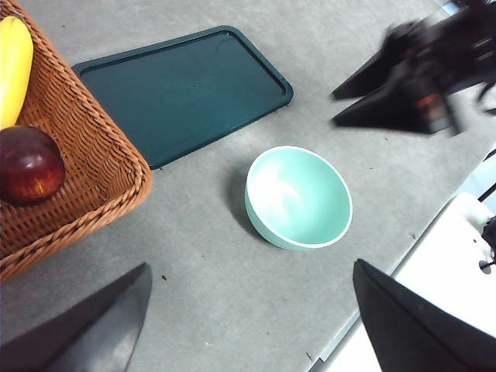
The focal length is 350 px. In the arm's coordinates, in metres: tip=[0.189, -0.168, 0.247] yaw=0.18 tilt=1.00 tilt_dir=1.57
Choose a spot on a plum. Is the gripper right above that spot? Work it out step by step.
Plum: pixel (29, 163)
Going straight down, the gripper lands at: (184, 371)
Error right in the picture ≈ -0.146 m
Error up in the picture ≈ 0.131 m
Picture right, in the arm's axes = (cos(yaw), sin(yaw)) = (cos(0.18), sin(0.18)) = (0.984, 0.179)
Picture up, in the arm's axes = (-sin(yaw), cos(yaw)) = (-0.179, 0.984)
Move = error right · picture right + error up · picture up = -0.146 · (0.984, 0.179) + 0.131 · (-0.179, 0.984) = (-0.167, 0.103) m
New position = tip + move = (0.189, -0.168) + (-0.167, 0.103) = (0.022, -0.065) m
Length of the move = √((-0.167)² + 0.103²) = 0.196 m
Lined up (within 0.02 m)? 0.196 ≥ 0.02, so no
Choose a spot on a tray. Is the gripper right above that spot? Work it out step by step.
Tray: pixel (181, 89)
Going straight down, the gripper lands at: (184, 371)
Error right in the picture ≈ -0.043 m
Error up in the picture ≈ 0.323 m
Picture right, in the arm's axes = (cos(yaw), sin(yaw)) = (cos(0.18), sin(0.18)) = (0.984, 0.179)
Picture up, in the arm's axes = (-sin(yaw), cos(yaw)) = (-0.179, 0.984)
Move = error right · picture right + error up · picture up = -0.043 · (0.984, 0.179) + 0.323 · (-0.179, 0.984) = (-0.100, 0.310) m
New position = tip + move = (0.189, -0.168) + (-0.100, 0.310) = (0.089, 0.142) m
Length of the move = √((-0.100)² + 0.310²) = 0.326 m
Lined up (within 0.02 m)? 0.326 ≥ 0.02, so no
